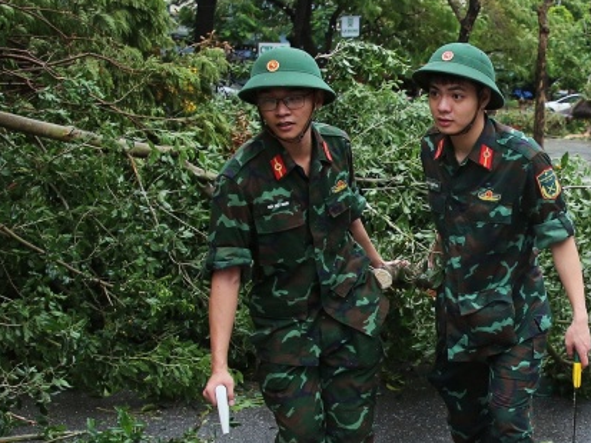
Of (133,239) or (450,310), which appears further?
(133,239)

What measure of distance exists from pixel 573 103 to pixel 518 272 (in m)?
29.1

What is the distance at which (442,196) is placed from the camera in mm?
3559

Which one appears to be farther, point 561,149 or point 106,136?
point 561,149

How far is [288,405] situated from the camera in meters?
3.35

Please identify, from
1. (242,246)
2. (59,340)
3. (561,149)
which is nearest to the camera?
(242,246)

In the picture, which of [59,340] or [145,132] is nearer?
[59,340]

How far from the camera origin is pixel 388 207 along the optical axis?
5233 mm

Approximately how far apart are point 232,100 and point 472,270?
11.5ft

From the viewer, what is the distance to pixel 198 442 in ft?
12.5

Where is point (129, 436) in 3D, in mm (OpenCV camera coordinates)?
(-645, 838, 4066)

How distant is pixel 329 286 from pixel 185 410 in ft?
6.82

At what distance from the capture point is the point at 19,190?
17.3 ft

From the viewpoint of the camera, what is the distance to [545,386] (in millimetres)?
5226

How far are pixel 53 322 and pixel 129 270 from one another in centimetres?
62

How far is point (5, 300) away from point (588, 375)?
2.86 meters

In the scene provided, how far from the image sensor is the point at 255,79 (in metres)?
3.30

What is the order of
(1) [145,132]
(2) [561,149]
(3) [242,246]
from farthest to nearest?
1. (2) [561,149]
2. (1) [145,132]
3. (3) [242,246]

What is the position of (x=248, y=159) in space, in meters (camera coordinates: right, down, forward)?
(-0.15, -0.20, 3.37)

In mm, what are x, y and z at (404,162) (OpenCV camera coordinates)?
(571, -311, 5448)

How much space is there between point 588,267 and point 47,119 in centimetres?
292

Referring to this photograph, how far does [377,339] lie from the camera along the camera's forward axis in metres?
3.44

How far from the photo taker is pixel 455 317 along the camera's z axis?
3494 mm
